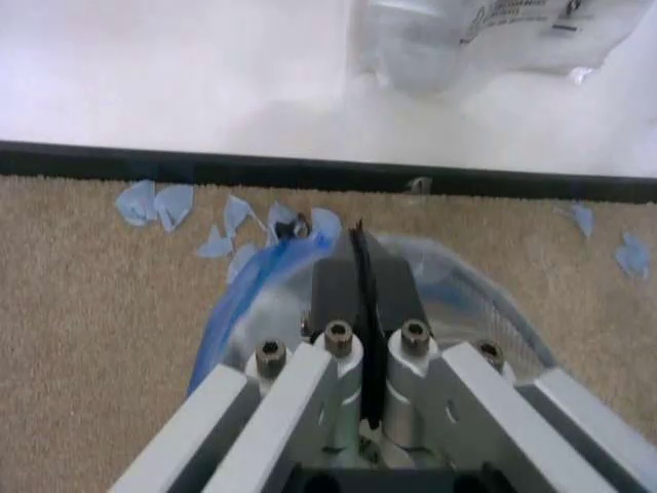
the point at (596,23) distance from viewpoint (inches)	14.5
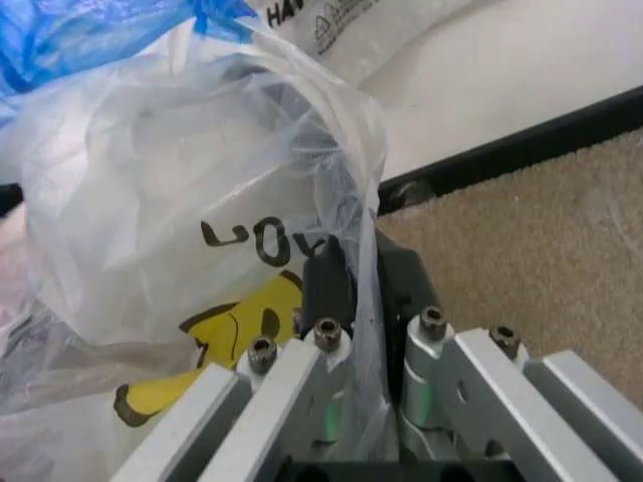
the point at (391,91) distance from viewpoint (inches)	16.0
